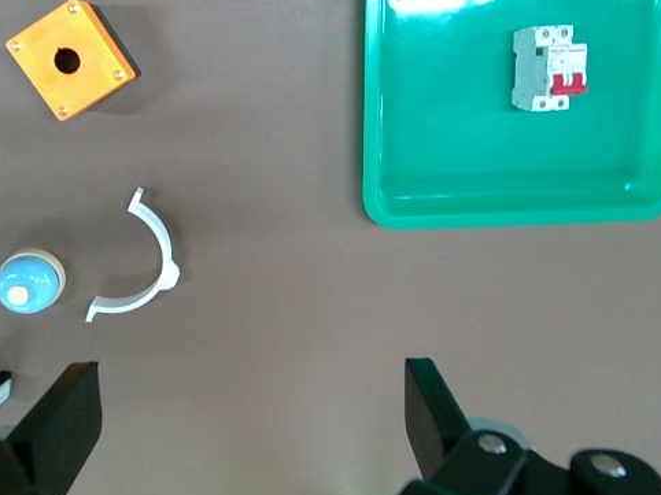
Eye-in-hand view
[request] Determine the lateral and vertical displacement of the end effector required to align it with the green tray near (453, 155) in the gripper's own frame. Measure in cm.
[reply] right 18.6; up 3.7
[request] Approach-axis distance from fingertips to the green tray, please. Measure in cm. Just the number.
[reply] 39.0
